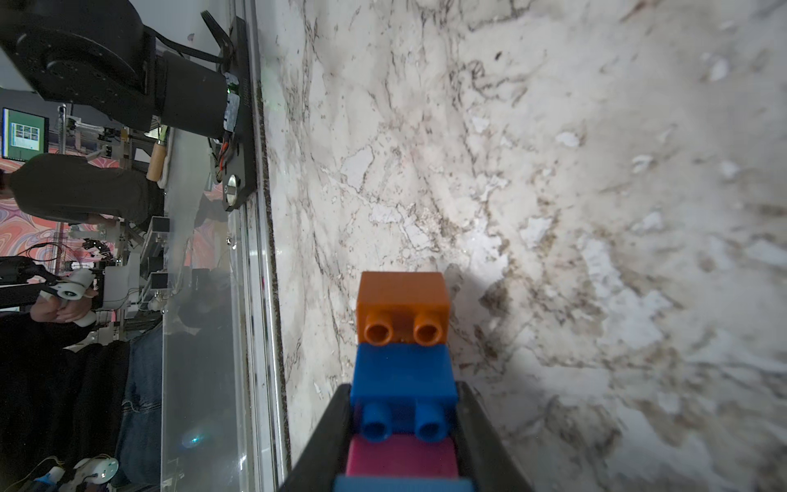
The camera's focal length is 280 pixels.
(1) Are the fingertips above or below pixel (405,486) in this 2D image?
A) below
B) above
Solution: B
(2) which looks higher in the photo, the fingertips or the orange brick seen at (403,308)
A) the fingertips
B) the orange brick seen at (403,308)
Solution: B
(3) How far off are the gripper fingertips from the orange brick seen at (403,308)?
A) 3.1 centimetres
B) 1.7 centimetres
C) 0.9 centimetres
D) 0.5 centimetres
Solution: A
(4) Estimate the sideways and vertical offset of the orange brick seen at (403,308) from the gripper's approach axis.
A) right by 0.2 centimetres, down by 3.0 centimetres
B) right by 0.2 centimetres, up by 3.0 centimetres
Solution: B
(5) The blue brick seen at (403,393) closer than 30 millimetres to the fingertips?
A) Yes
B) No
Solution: A
